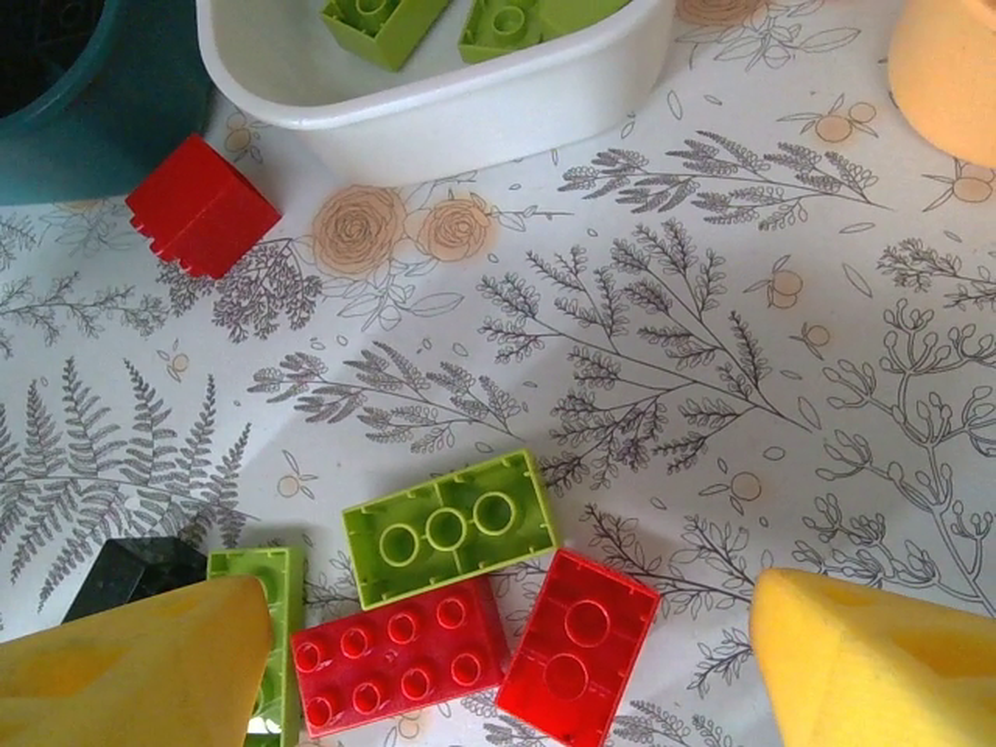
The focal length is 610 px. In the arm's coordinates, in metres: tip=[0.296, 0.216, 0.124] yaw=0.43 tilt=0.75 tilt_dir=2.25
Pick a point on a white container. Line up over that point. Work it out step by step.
White container: pixel (441, 117)
Where the gripper would land: (576, 577)
Offset right in the picture: about -0.030 m
Offset up in the picture: about 0.136 m
Picture right, in the arm's axes = (cos(yaw), sin(yaw)) = (cos(0.43), sin(0.43)) = (0.909, 0.417)
Picture up, in the arm's axes = (-sin(yaw), cos(yaw)) = (-0.417, 0.909)
Move = offset right * picture right + offset up * picture up = -0.030 * (0.909, 0.417) + 0.136 * (-0.417, 0.909) = (-0.084, 0.111) m
Goal = tip + move = (0.296, 0.216) + (-0.084, 0.111) = (0.212, 0.327) m
Length of the move = sqrt((-0.084)^2 + 0.111^2) = 0.139 m
Lined up before the move (within 0.02 m)? 0.139 >= 0.02, so no
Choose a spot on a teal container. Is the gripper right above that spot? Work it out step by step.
Teal container: pixel (105, 84)
Where the gripper would land: (576, 577)
Offset right in the picture: about -0.154 m
Offset up in the picture: about 0.168 m
Picture right, in the arm's axes = (cos(yaw), sin(yaw)) = (cos(0.43), sin(0.43)) = (0.909, 0.417)
Picture up, in the arm's axes = (-sin(yaw), cos(yaw)) = (-0.417, 0.909)
Move = offset right * picture right + offset up * picture up = -0.154 * (0.909, 0.417) + 0.168 * (-0.417, 0.909) = (-0.210, 0.088) m
Goal = tip + move = (0.296, 0.216) + (-0.210, 0.088) = (0.086, 0.304) m
Length of the move = sqrt((-0.210)^2 + 0.088^2) = 0.228 m
Lined up (within 0.02 m)? 0.228 >= 0.02, so no
